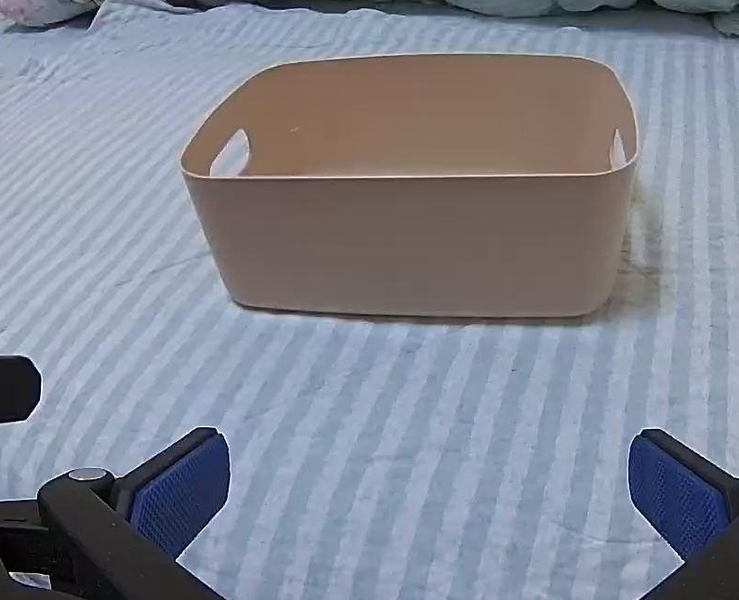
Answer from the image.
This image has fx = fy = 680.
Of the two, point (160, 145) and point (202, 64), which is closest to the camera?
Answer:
point (160, 145)
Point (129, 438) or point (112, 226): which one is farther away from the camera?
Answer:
point (112, 226)
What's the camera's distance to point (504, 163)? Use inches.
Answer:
~22.8 inches
